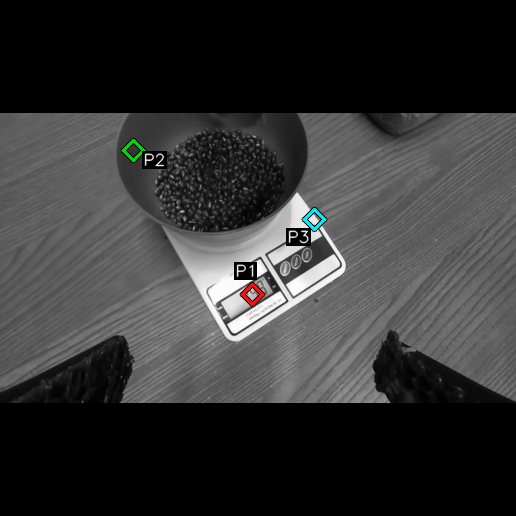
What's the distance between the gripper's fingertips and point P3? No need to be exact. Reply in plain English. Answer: About 22 centimetres from point P3.
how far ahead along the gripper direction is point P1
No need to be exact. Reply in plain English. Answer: 16 centimetres more.
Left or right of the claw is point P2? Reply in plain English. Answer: Left for point P2.
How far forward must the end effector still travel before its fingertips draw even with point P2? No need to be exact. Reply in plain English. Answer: Point P2: 19 centimetres.
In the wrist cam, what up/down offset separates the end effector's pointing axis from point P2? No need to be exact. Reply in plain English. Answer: 6 centimetres up relative to the gripper axis.
